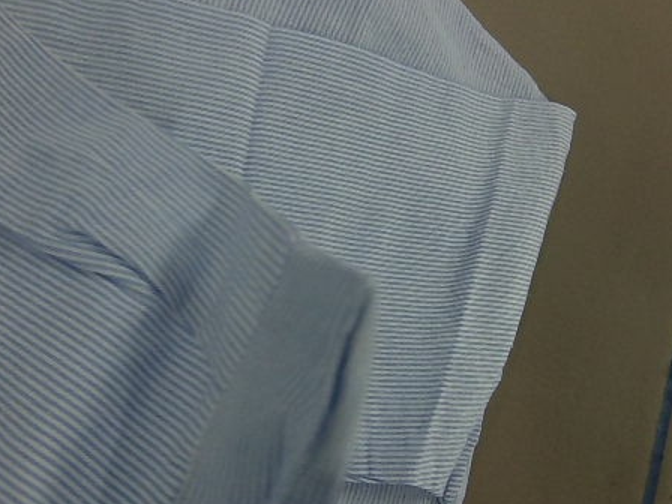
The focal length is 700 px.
Tell me the distance from the viewpoint to pixel (18,32).
a: 0.178 meters b: 0.509 meters c: 0.359 meters d: 0.253 meters
d: 0.253 meters

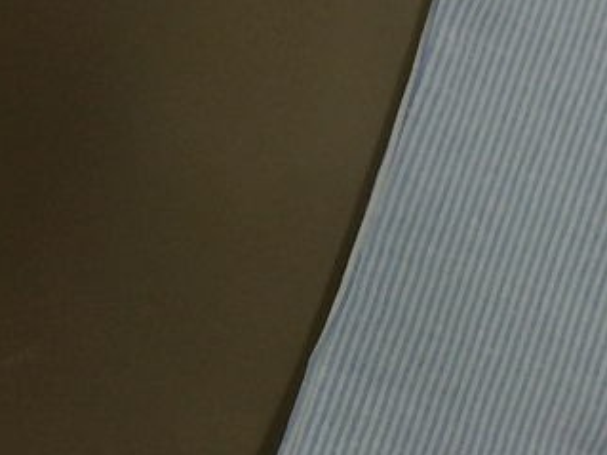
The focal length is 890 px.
Tell me the distance from the viewpoint to pixel (457,44).
a: 0.453 meters b: 2.188 meters c: 0.206 meters d: 0.996 meters
c: 0.206 meters

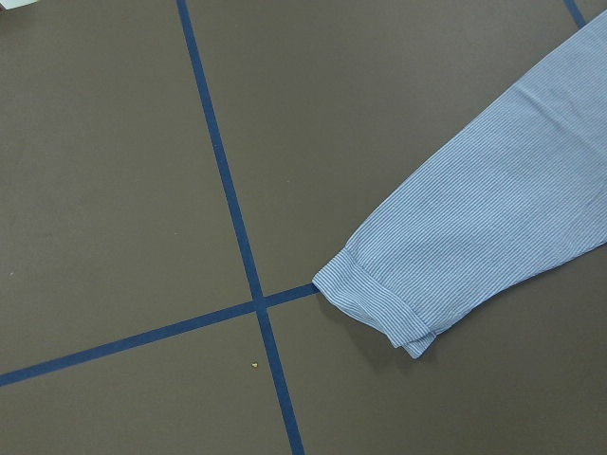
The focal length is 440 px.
Tell me the distance from the viewpoint to pixel (160,93).
a: 0.051 meters b: 0.462 meters c: 0.222 meters d: 0.106 meters
b: 0.462 meters

